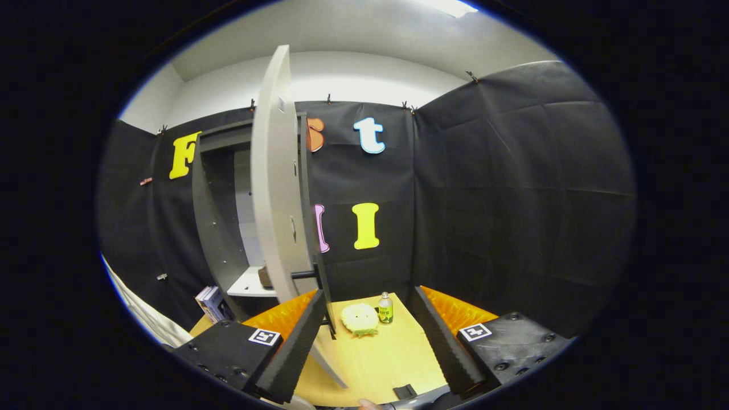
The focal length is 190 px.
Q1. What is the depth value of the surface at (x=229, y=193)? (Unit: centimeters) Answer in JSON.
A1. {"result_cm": 59.7}

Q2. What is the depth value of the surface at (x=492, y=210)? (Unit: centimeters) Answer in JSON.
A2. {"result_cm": 65.1}

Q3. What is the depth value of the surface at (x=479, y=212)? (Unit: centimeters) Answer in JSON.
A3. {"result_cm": 71.4}

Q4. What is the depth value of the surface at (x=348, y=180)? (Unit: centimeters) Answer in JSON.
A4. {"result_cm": 100.7}

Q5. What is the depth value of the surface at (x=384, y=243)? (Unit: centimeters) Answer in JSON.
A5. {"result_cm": 110.3}

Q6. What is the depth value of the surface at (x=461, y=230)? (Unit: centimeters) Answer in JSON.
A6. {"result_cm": 81.3}

